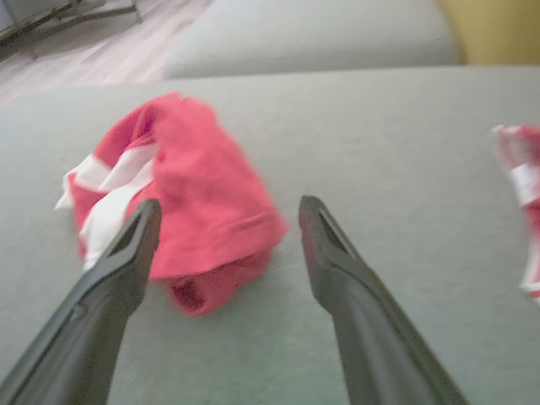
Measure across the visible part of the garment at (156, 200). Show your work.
Physical span ≈ 14.0 cm
Edges: (108, 131), (227, 301)
Span in pixels = √((227 - 108)² + (301 - 131)²) = 208 px
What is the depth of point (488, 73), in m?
0.368
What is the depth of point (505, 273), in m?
0.198
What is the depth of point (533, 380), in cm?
16.1
